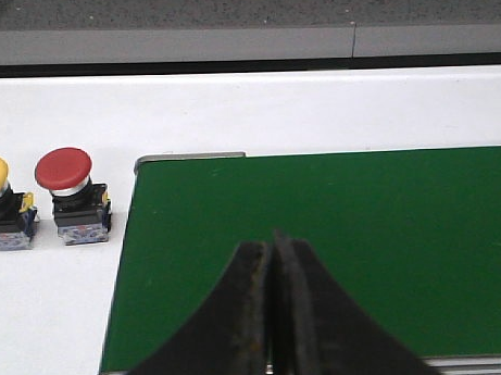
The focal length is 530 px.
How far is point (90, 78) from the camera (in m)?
0.560
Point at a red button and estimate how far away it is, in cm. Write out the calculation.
Position in the image: (63, 169)
Edge pixels: (36, 169), (90, 169)
Size in the image = 90 - 36 = 54 px
True size ≈ 3.7 cm
Distance = focal length · true size / size in the image = 530 · 3.7 / 54 = 36.3 cm
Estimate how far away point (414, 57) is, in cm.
56.1
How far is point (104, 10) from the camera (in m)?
0.509
